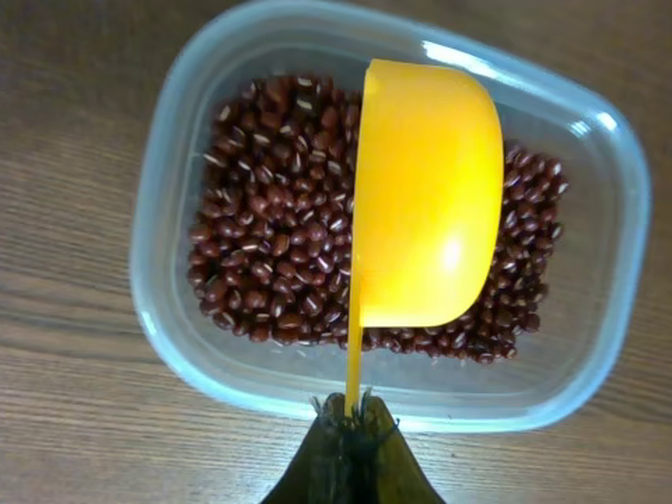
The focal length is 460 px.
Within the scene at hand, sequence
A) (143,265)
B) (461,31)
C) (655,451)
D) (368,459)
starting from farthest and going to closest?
(655,451) → (461,31) → (143,265) → (368,459)

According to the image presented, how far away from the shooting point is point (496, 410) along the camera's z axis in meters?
0.146

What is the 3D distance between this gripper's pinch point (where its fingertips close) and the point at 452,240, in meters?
0.042

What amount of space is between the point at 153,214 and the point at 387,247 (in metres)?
0.063

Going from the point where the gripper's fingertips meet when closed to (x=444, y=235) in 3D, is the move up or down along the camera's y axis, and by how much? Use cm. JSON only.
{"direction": "up", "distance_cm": 3.8}

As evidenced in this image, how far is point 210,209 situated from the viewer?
145mm

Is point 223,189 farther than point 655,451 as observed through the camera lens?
No

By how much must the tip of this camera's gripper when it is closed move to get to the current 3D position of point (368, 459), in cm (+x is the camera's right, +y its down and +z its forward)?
(0.0, -0.3, -2.7)

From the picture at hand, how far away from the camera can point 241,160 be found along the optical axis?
14.6 cm

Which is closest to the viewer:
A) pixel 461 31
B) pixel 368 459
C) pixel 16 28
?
pixel 368 459

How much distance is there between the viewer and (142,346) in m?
0.191

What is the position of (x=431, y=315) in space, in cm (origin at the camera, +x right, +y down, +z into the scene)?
(2.2, 1.4, 10.2)

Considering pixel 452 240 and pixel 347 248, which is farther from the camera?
pixel 347 248

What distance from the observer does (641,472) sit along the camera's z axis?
25.5 centimetres

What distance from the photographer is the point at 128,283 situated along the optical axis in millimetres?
187

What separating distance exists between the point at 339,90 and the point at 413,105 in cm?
5.7

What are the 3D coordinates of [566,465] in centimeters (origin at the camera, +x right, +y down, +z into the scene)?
(12.7, 11.8, 24.3)

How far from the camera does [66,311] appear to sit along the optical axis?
18.4cm

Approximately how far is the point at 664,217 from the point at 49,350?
310 millimetres

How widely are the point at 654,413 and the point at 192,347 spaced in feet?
0.880

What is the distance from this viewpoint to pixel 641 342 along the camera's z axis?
0.248m

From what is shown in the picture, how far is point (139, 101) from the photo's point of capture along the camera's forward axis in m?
0.184

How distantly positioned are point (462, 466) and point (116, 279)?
0.187 meters

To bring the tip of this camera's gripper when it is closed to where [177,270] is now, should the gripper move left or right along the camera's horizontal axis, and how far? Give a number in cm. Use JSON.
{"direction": "left", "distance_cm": 5.0}

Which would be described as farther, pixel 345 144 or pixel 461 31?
pixel 461 31

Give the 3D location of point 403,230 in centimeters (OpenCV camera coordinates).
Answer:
(1.5, -0.5, 9.7)

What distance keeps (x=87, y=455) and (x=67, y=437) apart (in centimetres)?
1.1
